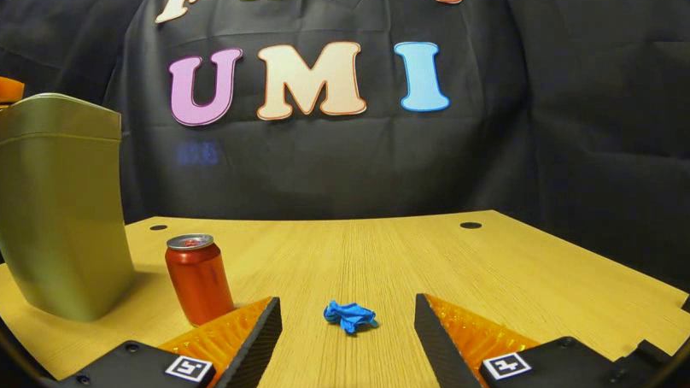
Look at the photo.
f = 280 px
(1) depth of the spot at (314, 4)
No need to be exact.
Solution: About 82 cm from the camera.
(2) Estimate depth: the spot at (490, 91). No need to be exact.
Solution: About 81 cm.
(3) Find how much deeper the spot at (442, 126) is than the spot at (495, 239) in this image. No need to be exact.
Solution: About 30 cm.
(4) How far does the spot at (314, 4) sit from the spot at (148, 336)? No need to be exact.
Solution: 115 cm or so.
